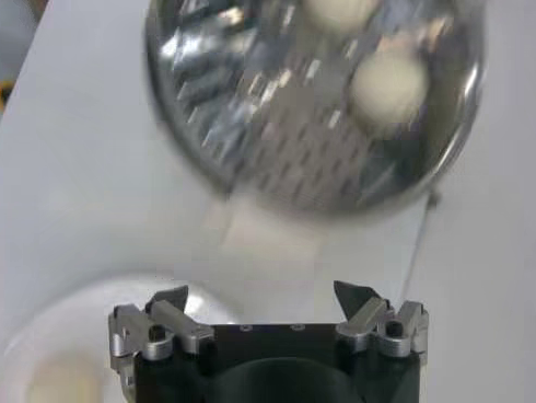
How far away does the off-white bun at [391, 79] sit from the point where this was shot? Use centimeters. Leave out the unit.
33.3

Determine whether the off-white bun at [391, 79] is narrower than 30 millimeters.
Nope

